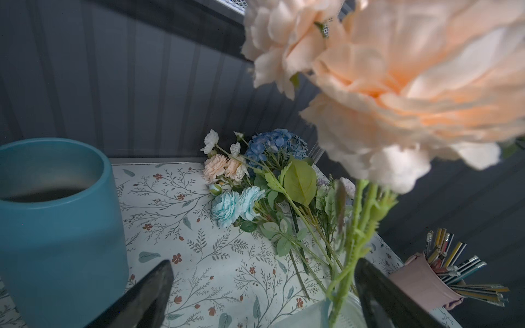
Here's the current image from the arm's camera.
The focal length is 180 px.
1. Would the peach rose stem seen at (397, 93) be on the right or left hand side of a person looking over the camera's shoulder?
right
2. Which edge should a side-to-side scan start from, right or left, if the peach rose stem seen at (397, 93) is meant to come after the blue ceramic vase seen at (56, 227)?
left
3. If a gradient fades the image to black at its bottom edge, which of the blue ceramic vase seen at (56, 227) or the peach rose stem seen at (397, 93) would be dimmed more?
the blue ceramic vase
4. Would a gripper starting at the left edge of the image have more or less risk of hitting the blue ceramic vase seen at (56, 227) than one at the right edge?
more
